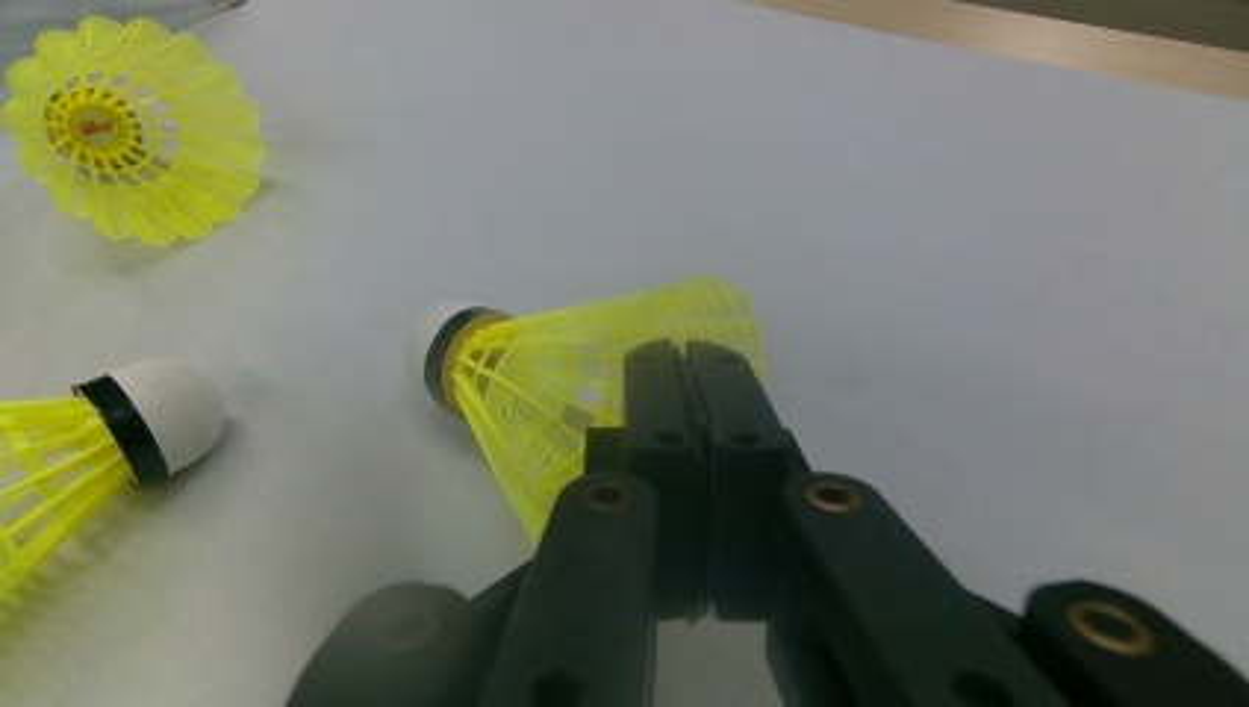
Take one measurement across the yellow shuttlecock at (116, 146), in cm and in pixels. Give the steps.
Real size ≈ 6.3 cm
Opposite edges: (58, 205), (208, 55)
Size in the image = √((208 - 58)² + (205 - 55)²) = 212 px
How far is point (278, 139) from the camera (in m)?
0.246
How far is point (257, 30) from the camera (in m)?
0.305
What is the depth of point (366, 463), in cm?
15.4
